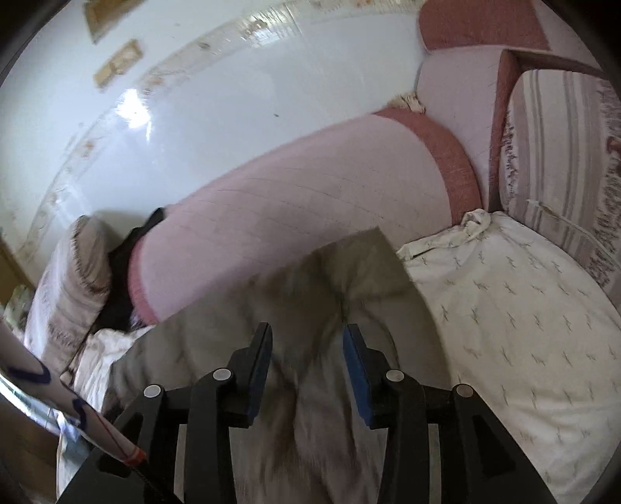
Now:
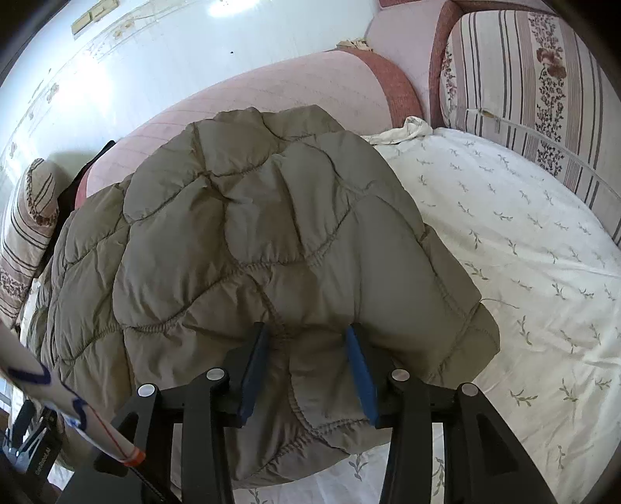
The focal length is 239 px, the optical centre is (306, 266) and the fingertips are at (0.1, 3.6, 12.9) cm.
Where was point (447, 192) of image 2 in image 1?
[495, 332]
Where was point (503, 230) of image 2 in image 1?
[534, 379]
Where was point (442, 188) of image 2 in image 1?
[492, 326]
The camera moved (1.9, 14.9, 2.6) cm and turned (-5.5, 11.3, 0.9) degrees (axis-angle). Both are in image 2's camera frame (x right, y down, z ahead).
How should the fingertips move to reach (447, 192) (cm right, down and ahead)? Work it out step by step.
Match in image 1: (495, 332)
Lens distortion: too large to triangulate
Depth by eye: about 24.6 cm
Right of the camera: about 17.4 cm
Down from the camera: about -9.2 cm
Offset = (right, down, depth) - fingertips = (17.4, -9.2, 24.6) - (0.1, 3.6, 12.9) = (17.3, -12.8, 11.7) cm
Would closing now pinch that exact spot? no
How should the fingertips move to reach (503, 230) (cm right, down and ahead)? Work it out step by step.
Match in image 1: (534, 379)
Lens distortion: too large to triangulate
Depth by eye: about 19.0 cm
Right of the camera: about 21.2 cm
Down from the camera: about -4.0 cm
Offset = (right, down, depth) - fingertips = (21.2, -4.0, 19.0) - (0.1, 3.6, 12.9) = (21.1, -7.6, 6.1) cm
Would closing now pinch that exact spot? no
